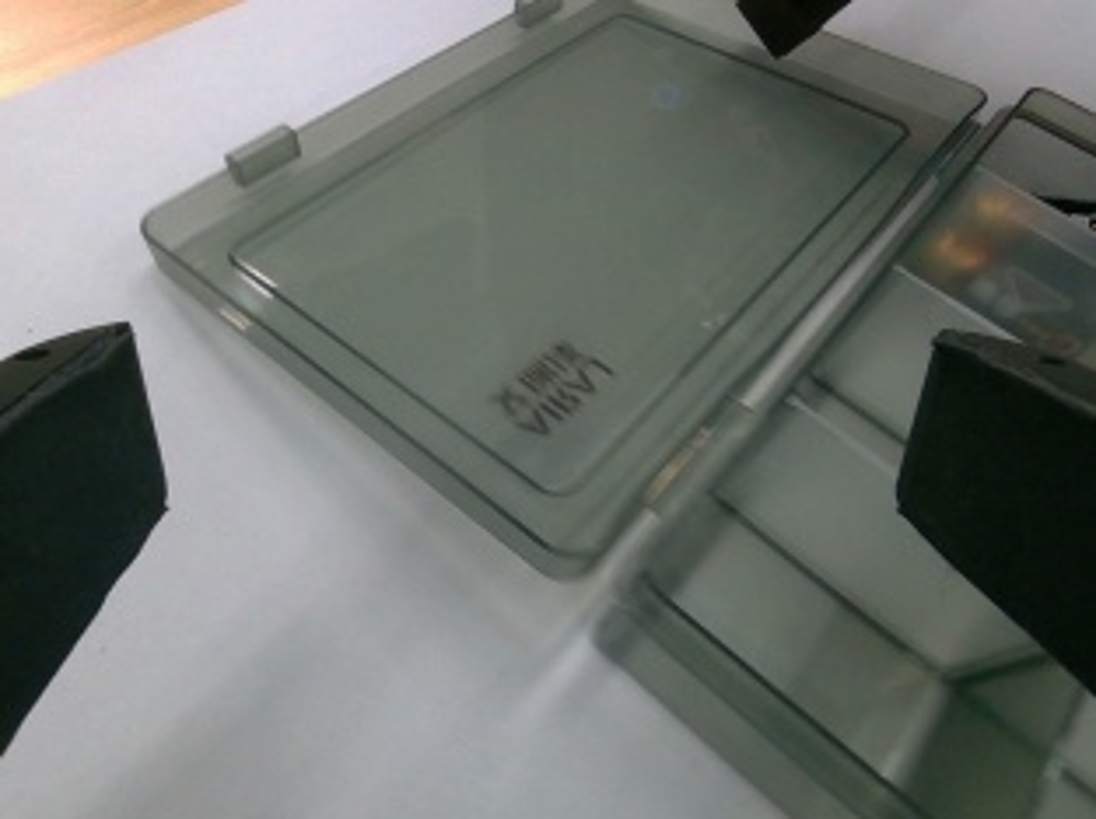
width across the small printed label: 1.7 cm
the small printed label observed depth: 18.5 cm
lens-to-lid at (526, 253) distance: 20.6 cm
